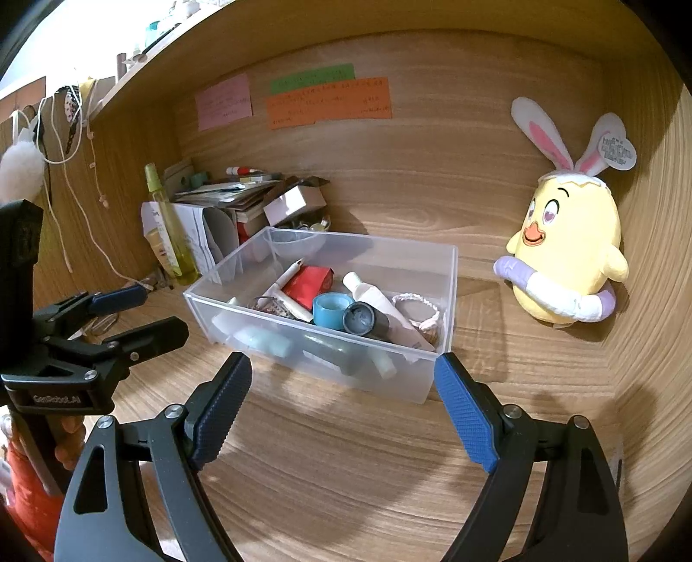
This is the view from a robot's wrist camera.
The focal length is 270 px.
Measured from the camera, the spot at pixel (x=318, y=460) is 17.7 centimetres away.
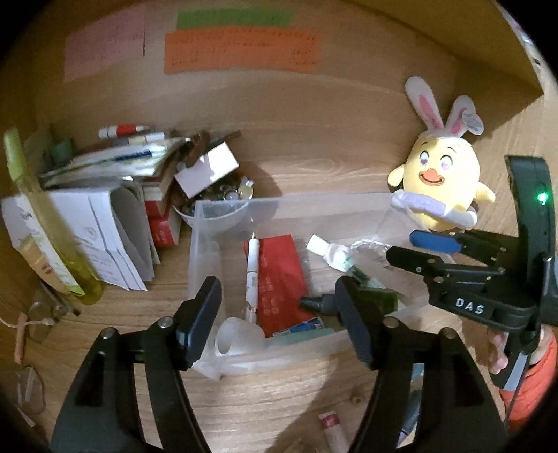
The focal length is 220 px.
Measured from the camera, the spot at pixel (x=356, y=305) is 8.5 centimetres away.
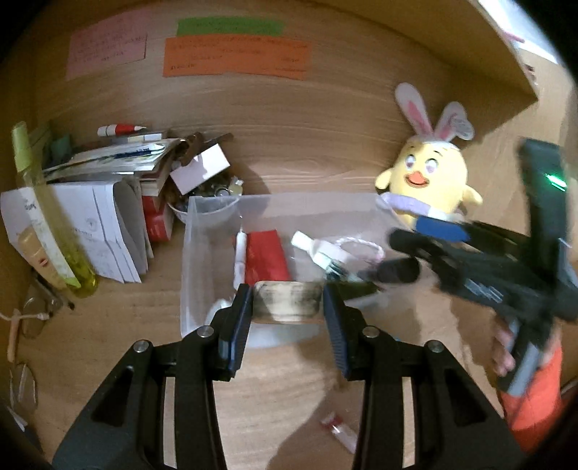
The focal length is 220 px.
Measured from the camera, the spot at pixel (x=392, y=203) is 34.7 centimetres away.
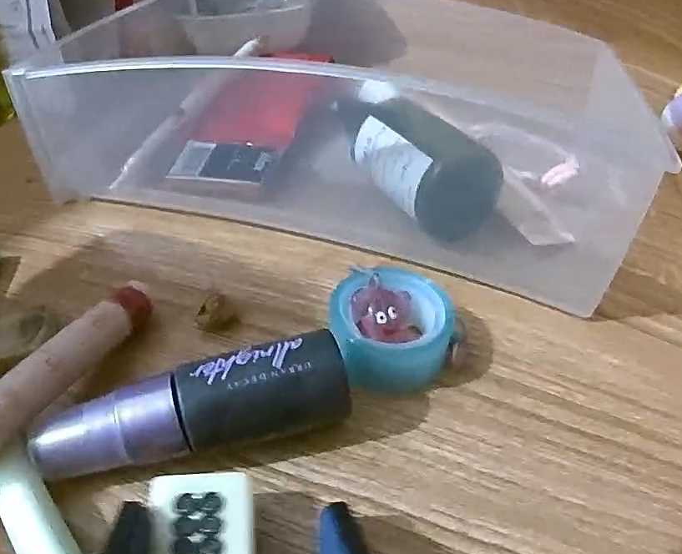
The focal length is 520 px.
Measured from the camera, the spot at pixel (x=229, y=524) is 9.9 centimetres away.
